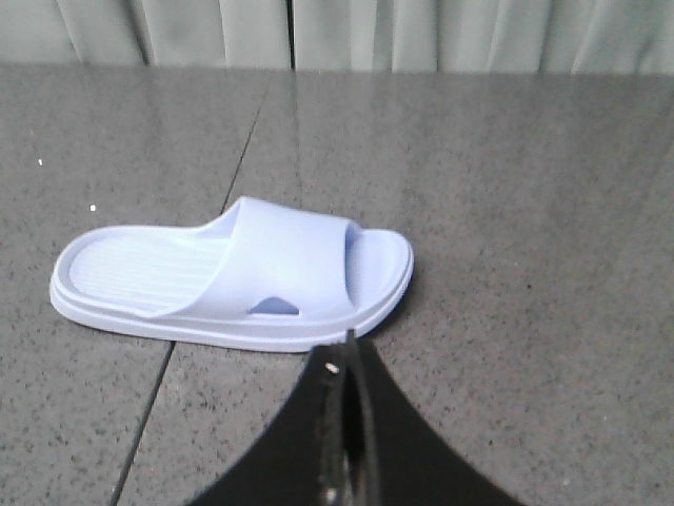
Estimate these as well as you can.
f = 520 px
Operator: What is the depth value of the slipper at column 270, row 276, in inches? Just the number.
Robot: 12.3
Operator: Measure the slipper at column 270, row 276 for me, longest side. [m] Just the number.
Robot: 0.230
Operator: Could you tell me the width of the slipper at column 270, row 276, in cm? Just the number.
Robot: 9.8
